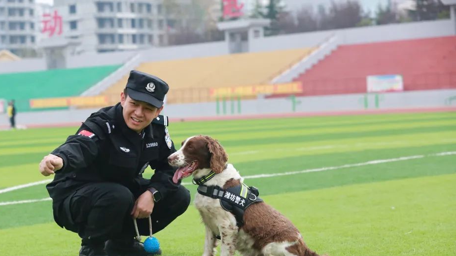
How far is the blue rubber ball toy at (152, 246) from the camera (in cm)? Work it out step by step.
Edge pixels: (151, 236), (151, 253)
Actual size ≈ 14.3 cm
Apparent size = 253 − 236 = 17 px
Focal length ≈ 730 px
Distance = focal length × actual size / apparent size = 730 × 14.3 / 17 = 614.1 cm
